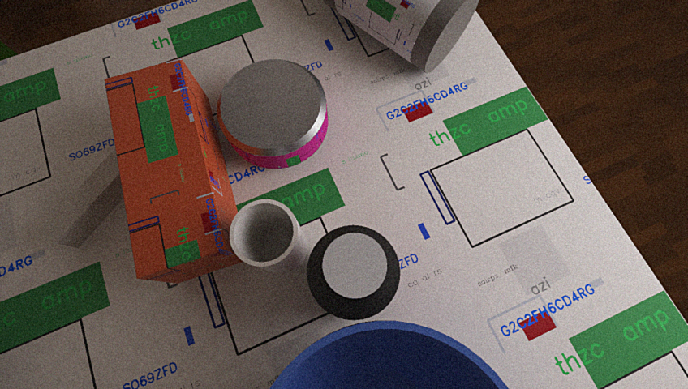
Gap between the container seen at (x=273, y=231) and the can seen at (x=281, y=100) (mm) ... 45mm
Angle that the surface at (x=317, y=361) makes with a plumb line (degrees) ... 24°
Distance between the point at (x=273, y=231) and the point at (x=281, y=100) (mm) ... 101mm
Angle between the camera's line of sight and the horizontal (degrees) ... 73°
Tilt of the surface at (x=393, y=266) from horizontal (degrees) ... 59°
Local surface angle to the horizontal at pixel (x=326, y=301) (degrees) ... 59°
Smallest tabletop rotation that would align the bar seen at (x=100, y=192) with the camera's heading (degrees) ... 36°
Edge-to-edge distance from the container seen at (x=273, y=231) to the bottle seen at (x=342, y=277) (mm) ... 12mm
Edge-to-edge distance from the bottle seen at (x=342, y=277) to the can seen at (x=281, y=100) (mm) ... 75mm
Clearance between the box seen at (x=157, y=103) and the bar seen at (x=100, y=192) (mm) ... 6mm
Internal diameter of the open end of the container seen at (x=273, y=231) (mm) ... 35mm
